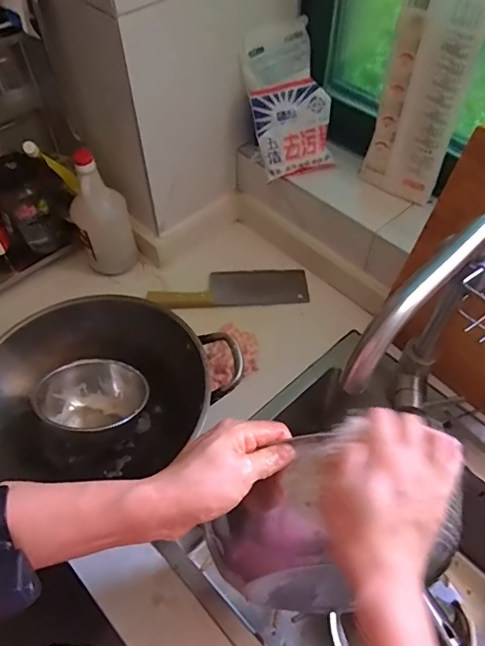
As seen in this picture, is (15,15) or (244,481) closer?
(244,481)

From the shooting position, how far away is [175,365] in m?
0.712

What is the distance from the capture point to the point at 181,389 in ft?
2.348

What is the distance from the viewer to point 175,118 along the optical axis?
785mm

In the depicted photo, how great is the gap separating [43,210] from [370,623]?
76.9 centimetres

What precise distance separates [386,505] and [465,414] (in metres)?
0.399

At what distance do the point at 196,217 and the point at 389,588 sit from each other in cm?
73.3

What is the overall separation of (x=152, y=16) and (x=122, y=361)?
17.85 inches

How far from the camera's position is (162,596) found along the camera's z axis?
0.570 meters

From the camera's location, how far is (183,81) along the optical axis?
75.0 centimetres

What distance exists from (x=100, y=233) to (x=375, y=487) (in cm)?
64.5

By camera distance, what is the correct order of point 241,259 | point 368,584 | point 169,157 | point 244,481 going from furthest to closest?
point 241,259
point 169,157
point 244,481
point 368,584

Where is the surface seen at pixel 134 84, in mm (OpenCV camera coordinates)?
(-149, -326, 700)

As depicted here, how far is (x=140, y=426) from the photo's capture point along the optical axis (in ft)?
2.307

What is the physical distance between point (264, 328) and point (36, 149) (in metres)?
0.462

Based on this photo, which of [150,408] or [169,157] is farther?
[169,157]

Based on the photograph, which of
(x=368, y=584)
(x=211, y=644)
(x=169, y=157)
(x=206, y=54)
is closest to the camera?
(x=368, y=584)

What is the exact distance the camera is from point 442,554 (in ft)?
1.454

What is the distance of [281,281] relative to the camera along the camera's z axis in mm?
871

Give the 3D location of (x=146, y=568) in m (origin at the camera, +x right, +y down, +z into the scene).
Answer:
(-0.117, 0.299, 0.578)

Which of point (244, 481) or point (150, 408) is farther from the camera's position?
point (150, 408)

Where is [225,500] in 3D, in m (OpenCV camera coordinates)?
(-0.012, 0.131, 0.357)

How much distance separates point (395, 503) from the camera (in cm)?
34.6
